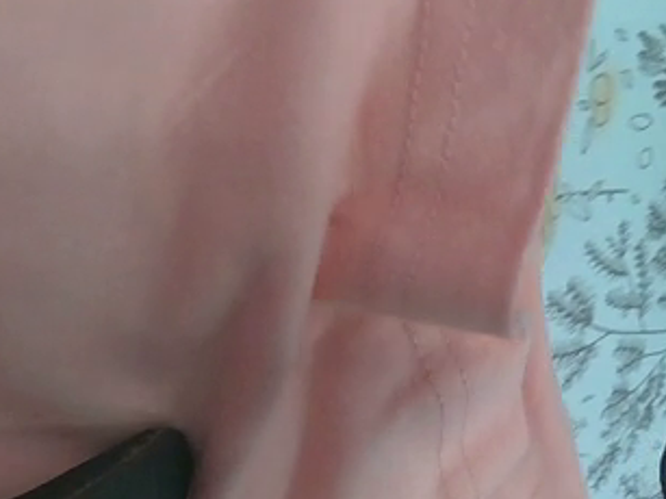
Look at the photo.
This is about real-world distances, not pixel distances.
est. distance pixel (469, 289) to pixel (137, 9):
3.1 inches
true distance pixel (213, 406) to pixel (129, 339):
0.8 inches
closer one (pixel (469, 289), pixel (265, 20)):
Pixel (265, 20)
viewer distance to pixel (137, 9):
5.3 inches
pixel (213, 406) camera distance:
5.9 inches
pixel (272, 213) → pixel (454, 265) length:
1.6 inches
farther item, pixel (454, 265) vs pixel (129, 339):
Pixel (454, 265)
